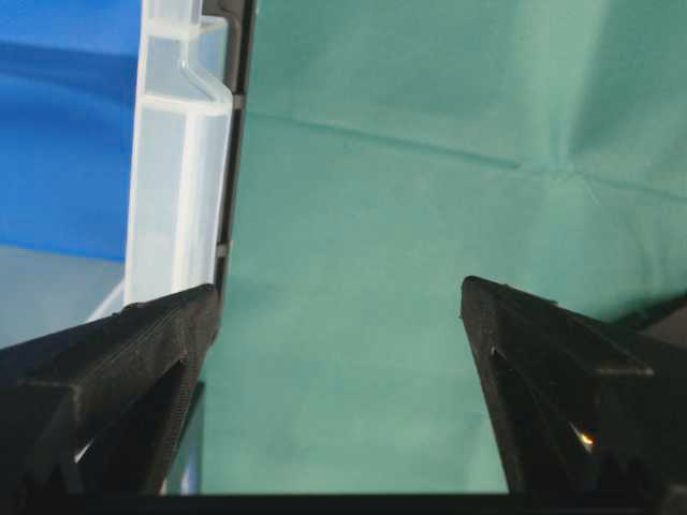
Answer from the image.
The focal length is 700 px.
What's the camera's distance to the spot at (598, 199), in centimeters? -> 37.8
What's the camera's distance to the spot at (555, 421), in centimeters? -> 12.4
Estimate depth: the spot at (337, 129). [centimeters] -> 37.0
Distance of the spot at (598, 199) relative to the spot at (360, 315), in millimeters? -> 147
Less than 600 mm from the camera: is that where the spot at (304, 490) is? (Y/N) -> Y
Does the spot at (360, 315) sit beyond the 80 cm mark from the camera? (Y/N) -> N
